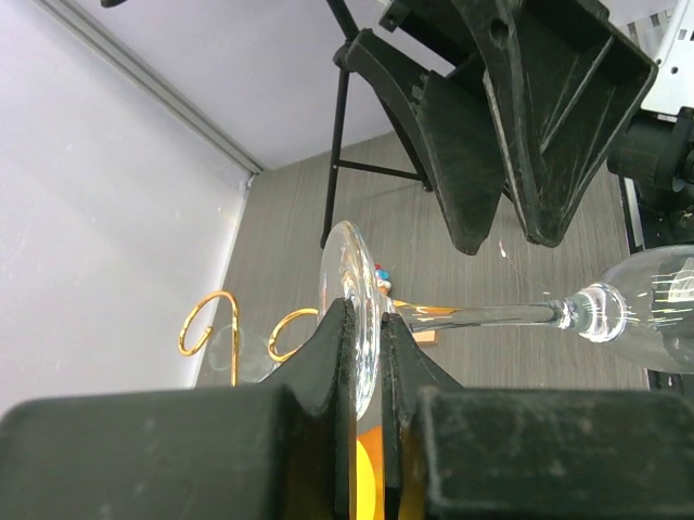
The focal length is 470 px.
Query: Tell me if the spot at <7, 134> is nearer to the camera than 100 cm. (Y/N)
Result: Y
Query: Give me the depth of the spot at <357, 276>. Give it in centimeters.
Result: 14.8 cm
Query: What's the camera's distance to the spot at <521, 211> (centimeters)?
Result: 17.7 cm
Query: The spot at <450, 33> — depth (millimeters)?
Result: 213 mm
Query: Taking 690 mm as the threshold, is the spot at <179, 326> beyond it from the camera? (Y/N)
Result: Y
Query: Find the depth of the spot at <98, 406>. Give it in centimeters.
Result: 3.5 cm
